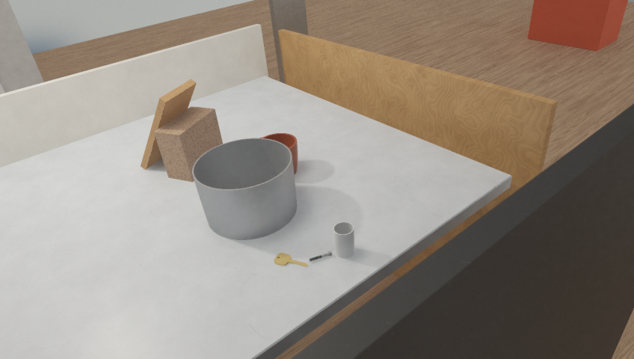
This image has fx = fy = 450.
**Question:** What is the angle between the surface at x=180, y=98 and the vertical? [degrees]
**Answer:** 33

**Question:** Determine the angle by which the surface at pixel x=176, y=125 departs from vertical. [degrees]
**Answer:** 90

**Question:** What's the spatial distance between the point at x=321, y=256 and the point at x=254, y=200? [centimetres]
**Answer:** 14.2

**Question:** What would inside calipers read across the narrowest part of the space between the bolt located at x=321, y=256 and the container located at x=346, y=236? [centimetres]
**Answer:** 0.7

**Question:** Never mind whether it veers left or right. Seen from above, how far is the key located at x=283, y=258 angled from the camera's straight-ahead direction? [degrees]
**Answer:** 63

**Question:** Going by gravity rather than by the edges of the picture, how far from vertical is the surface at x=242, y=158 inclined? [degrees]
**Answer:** 1

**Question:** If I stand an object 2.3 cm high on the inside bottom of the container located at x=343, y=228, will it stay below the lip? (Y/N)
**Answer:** Y.

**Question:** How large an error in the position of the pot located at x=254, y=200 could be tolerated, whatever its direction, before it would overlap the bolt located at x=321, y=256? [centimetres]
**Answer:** 9.9

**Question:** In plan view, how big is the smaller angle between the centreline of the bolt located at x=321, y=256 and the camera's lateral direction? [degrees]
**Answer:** 20

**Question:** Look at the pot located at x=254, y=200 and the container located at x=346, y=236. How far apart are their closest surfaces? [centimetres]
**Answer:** 11.1

